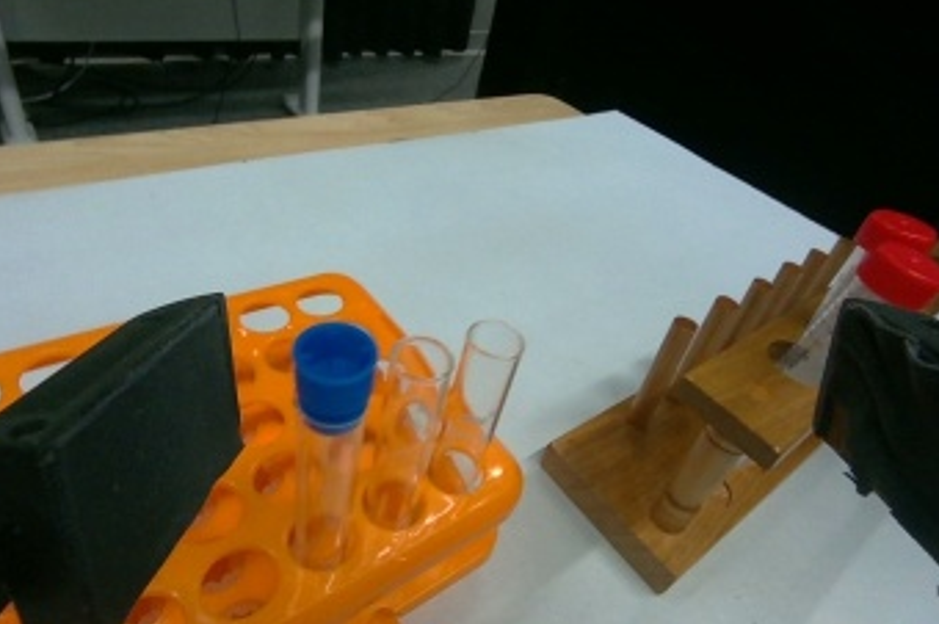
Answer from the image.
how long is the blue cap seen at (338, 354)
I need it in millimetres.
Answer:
22 millimetres
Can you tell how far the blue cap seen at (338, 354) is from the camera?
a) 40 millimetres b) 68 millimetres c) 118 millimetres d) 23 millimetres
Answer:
c) 118 millimetres
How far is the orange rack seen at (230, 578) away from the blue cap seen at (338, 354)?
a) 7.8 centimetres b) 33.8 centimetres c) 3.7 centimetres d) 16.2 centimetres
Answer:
a) 7.8 centimetres
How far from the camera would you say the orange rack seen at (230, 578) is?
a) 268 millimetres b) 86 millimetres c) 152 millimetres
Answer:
c) 152 millimetres
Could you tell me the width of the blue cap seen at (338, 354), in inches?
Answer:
0.5 inches
